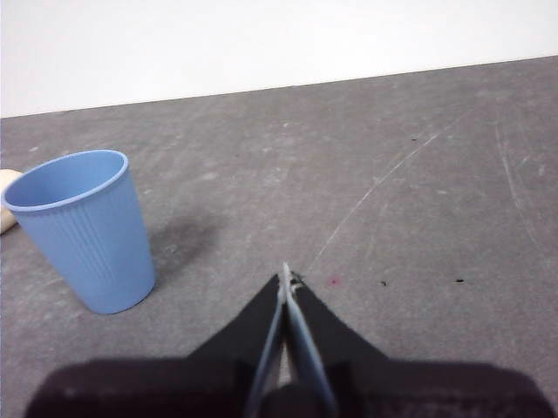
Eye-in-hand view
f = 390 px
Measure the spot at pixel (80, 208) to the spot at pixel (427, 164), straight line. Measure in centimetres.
32.9 centimetres

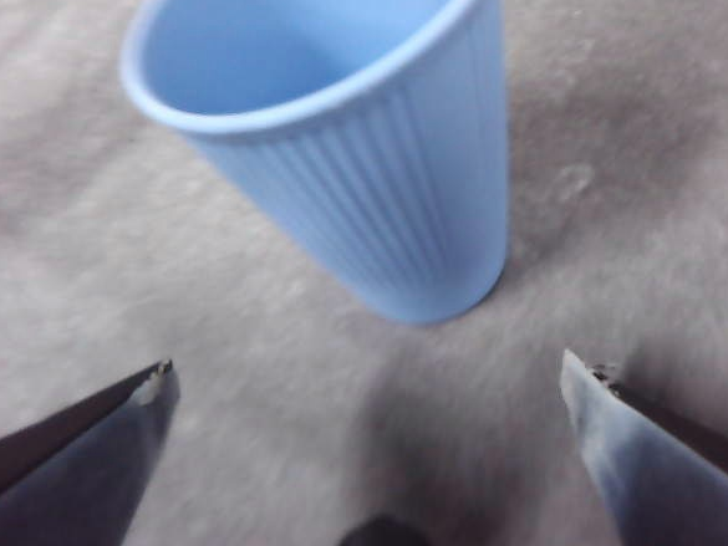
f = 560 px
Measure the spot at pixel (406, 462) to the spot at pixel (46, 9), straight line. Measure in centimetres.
45.9 centimetres

